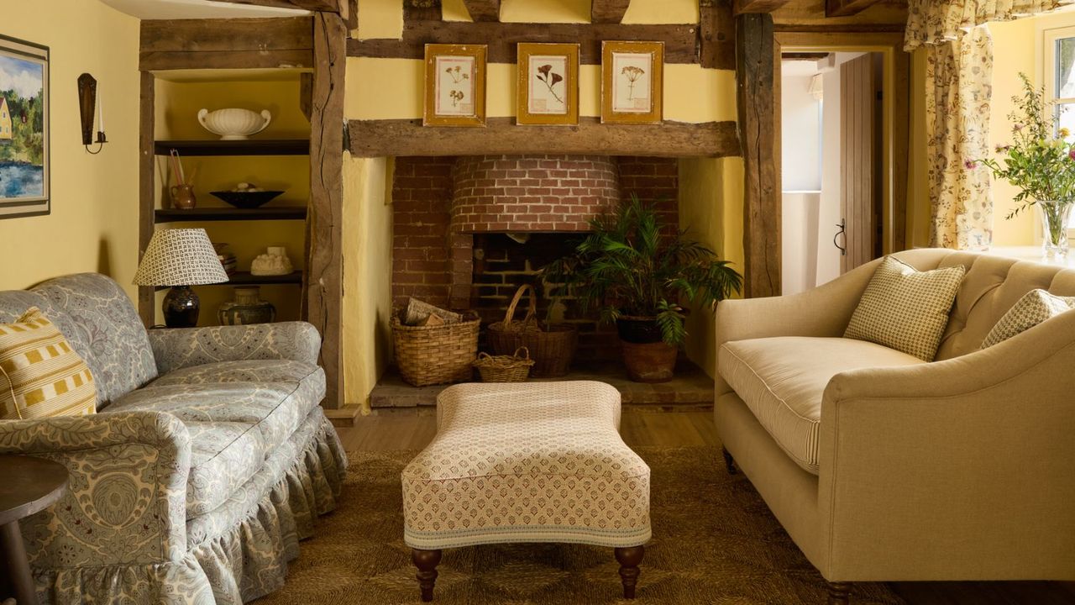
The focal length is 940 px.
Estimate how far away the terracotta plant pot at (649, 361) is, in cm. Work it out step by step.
Opposite edges: (621, 352), (678, 352)
Real span ≈ 30.8 cm
Span in pixels = 678 - 621 = 57 px
Distance from the camera = focal length * real span / span in pixels = 940 * 30.8 / 57 = 507.9 cm
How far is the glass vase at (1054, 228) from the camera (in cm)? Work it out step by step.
Opposite edges: (1055, 200), (1055, 262)
Real span ≈ 23.3 cm
Span in pixels = 262 - 200 = 62 px
Distance from the camera = focal length * real span / span in pixels = 940 * 23.3 / 62 = 353.3 cm
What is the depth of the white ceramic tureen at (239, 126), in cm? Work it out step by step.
Opposite edges: (198, 122), (271, 122)
Real span ≈ 38.0 cm
Span in pixels = 271 - 198 = 73 px
Distance from the camera = focal length * real span / span in pixels = 940 * 38.0 / 73 = 489.3 cm
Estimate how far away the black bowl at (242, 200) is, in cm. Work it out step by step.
Opposite edges: (210, 193), (284, 192)
Real span ≈ 39.4 cm
Span in pixels = sqrt((284 - 210)^2 + (193 - 192)^2) = 74 px
Distance from the camera = focal length * real span / span in pixels = 940 * 39.4 / 74 = 500.5 cm
